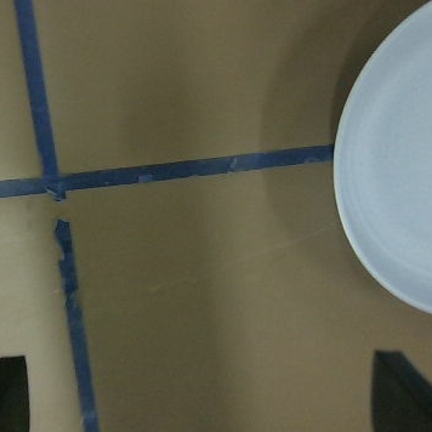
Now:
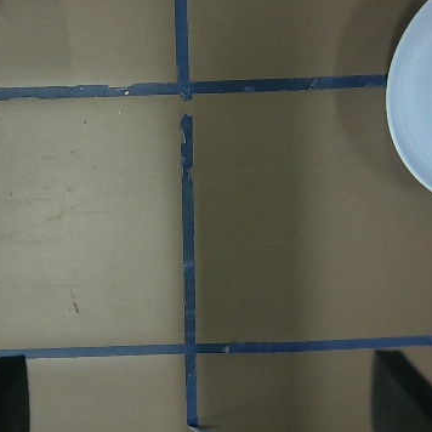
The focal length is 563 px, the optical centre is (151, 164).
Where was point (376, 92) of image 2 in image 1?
[321, 169]
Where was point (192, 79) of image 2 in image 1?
[63, 171]
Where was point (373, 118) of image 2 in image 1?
[318, 203]
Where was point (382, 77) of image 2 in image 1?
[327, 148]
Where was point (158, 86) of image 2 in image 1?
[15, 185]
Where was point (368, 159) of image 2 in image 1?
[316, 258]
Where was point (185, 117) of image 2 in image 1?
[59, 223]
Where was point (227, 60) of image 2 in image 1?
[110, 141]
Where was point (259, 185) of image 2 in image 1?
[172, 305]
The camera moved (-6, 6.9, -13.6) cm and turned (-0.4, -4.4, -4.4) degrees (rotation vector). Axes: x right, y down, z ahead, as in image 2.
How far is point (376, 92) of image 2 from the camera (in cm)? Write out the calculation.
Match in image 1: (321, 169)
Lens distortion: small
Corrected for the turn = (321, 169) rotated by (0.4, 4.4, 4.4) degrees = (369, 180)
Disparity in y = 180 - 92 = 88 px
Pixels from centre = 180 - 164 = 16 px
Depth = (focal length * move down - pixels from centre * move ahead) / disparity = (563 * 6.9 - 16 * (-13.6)) / 88 = (3884.7 - (-217.6)) / 88 = 4102.3 / 88 = 46.6 cm
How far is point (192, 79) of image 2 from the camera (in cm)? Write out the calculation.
Match in image 1: (63, 171)
Lens distortion: small
Corrected for the turn = (63, 171) rotated by (0.4, 4.4, 4.4) degrees = (107, 162)
Disparity in x = 107 - 192 = -85 px
Pixels from centre = 107 - 151 = -44 px
Depth = (focal length * move right - pixels from centre * move ahead) / disparity = (563 * (-6) - (-44) * (-13.6)) / (-85) = (-3378 - 598.4) / (-85) = -3976.4 / (-85) = 46.8 cm
